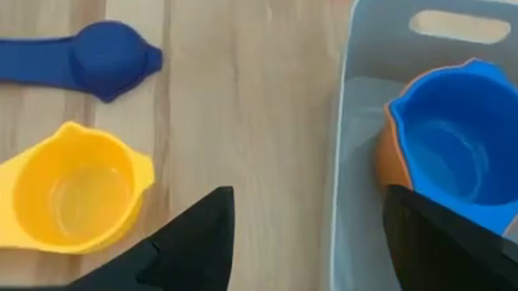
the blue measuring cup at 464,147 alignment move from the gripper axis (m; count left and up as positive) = -0.106, -0.040
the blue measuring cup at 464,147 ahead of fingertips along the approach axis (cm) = 13.3
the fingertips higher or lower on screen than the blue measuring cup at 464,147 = lower
